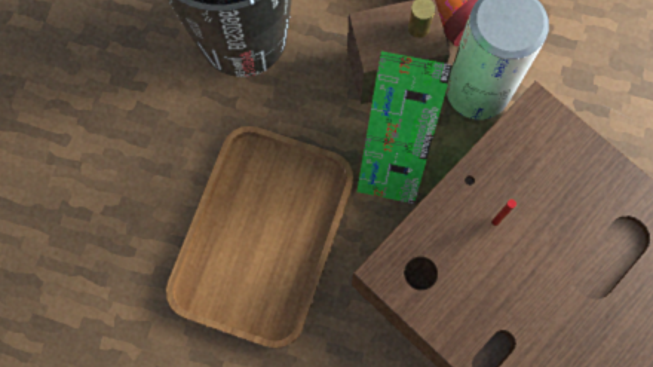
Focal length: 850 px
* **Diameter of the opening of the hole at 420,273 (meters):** 0.024
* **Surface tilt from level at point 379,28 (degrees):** 0
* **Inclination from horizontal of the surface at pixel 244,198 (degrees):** 0
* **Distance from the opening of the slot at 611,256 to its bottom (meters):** 0.009
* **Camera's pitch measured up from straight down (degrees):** 14
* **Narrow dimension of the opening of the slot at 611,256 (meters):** 0.030
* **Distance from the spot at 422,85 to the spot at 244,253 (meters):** 0.201
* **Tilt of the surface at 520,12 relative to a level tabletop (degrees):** 0
